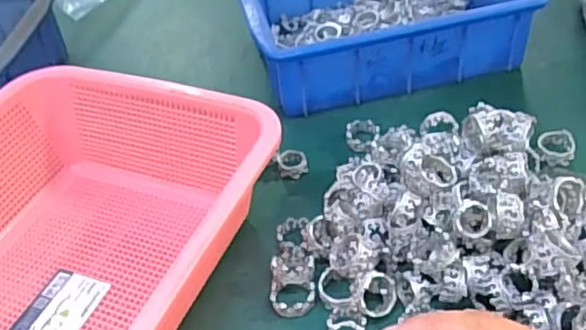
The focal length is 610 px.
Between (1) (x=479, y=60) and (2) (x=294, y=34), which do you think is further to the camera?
(2) (x=294, y=34)

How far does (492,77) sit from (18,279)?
41.2 centimetres

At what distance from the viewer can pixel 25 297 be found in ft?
1.327

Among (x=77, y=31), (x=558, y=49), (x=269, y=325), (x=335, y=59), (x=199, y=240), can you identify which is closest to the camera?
(x=199, y=240)

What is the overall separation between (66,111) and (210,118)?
0.422 ft

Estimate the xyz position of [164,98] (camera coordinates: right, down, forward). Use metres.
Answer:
(-0.093, -0.048, 0.439)

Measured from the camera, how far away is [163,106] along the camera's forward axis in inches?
17.38

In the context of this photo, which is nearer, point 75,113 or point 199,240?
point 199,240

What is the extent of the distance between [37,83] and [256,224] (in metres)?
0.196

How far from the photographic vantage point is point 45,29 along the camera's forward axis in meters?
0.583

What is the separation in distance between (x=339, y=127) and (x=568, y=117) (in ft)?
0.604

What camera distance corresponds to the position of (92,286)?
0.404 metres

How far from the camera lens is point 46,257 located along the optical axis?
0.429 metres

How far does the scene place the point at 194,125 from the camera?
0.437 metres

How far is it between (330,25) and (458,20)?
12.4 cm

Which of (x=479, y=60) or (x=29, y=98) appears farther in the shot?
(x=479, y=60)

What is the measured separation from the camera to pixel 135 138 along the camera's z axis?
1.530 ft

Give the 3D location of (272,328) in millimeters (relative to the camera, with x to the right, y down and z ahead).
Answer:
(-13, 101, 373)

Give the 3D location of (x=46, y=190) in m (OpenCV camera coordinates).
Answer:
(-0.194, 0.020, 0.478)

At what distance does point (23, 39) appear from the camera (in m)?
0.543

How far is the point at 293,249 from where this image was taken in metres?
0.406

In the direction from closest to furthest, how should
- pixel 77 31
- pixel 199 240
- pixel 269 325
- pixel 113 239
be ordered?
pixel 199 240 < pixel 269 325 < pixel 113 239 < pixel 77 31

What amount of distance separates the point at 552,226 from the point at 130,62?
0.430 m
